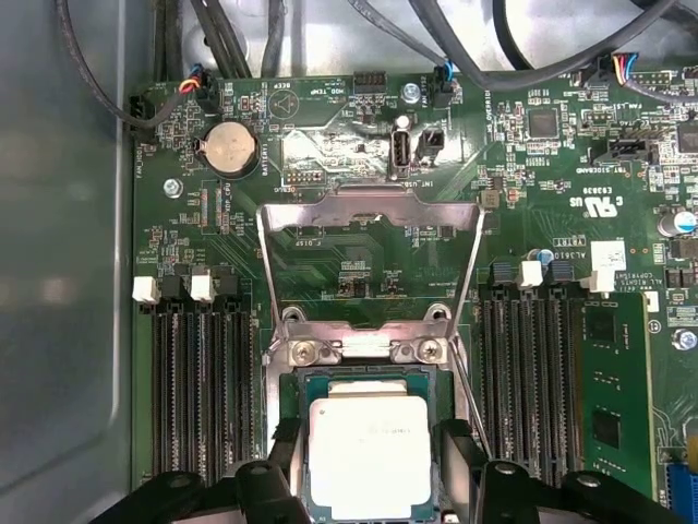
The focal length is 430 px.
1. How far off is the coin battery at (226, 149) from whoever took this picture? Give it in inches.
Approximately 6.5 in.
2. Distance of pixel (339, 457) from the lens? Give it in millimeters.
154 mm or so.
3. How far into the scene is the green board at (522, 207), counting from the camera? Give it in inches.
6.6 in.
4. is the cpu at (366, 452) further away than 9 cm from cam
yep
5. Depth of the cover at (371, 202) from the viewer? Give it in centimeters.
I'd say 16.4 cm.
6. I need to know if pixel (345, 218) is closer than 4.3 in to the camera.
nope
